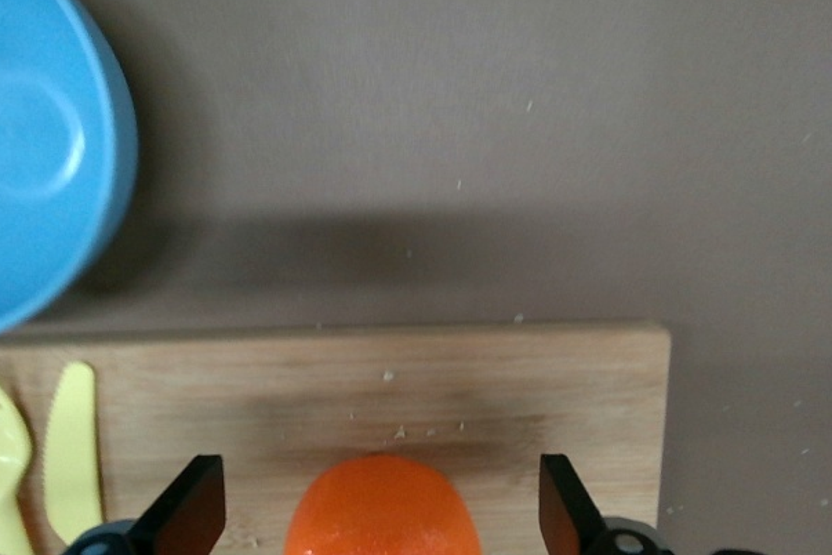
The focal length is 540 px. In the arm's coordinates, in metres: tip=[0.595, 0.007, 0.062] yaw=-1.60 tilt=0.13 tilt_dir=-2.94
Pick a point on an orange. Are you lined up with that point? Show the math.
Orange: pixel (382, 523)
Going straight down, the gripper lands at: (387, 386)
Gap right in the picture ≈ -0.001 m
Gap up in the picture ≈ -0.031 m
Picture right, in the arm's axes = (cos(yaw), sin(yaw)) = (cos(-1.60), sin(-1.60)) = (-0.029, -1.000)
Picture up, in the arm's axes = (-sin(yaw), cos(yaw)) = (1.000, -0.029)
Move = gap right × picture right + gap up × picture up = -0.001 × (-0.029, -1.000) + (-0.031) × (1.000, -0.029) = (-0.031, 0.002) m
Goal = tip + move = (0.595, 0.007) + (-0.031, 0.002) = (0.564, 0.009) m
Length of the move = √((-0.031)² + 0.002²) = 0.031 m
Lined up (within 0.02 m)? 0.031 ≥ 0.02, so no
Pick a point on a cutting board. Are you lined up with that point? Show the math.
Cutting board: pixel (549, 383)
Going straight down, the gripper lands at: (387, 386)
Gap right in the picture ≈ 0.067 m
Gap up in the picture ≈ 0.000 m
Picture right, in the arm's axes = (cos(yaw), sin(yaw)) = (cos(-1.60), sin(-1.60)) = (-0.029, -1.000)
Picture up, in the arm's axes = (-sin(yaw), cos(yaw)) = (1.000, -0.029)
Move = gap right × picture right + gap up × picture up = 0.067 × (-0.029, -1.000) + 0.000 × (1.000, -0.029) = (-0.002, -0.067) m
Goal = tip + move = (0.595, 0.007) + (-0.002, -0.067) = (0.593, -0.060) m
Length of the move = √((-0.002)² + (-0.067)²) = 0.067 m
Lined up (within 0.02 m)? 0.067 ≥ 0.02, so no
